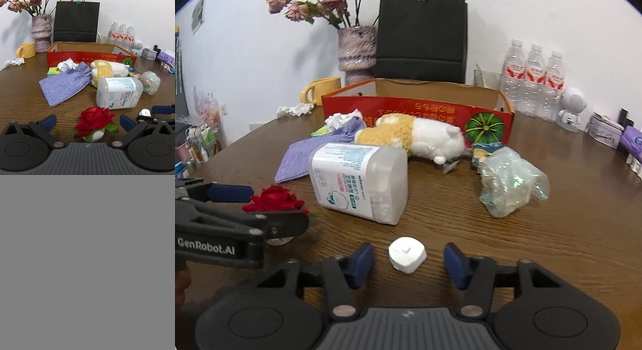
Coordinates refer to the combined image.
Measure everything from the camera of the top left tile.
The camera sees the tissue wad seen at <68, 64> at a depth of 25.2 centimetres.
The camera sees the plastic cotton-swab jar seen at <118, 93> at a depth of 17.2 centimetres.
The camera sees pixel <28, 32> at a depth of 55.3 centimetres.
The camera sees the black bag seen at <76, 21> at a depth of 48.6 centimetres.
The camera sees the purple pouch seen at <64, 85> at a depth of 22.7 centimetres.
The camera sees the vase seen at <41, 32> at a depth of 47.9 centimetres.
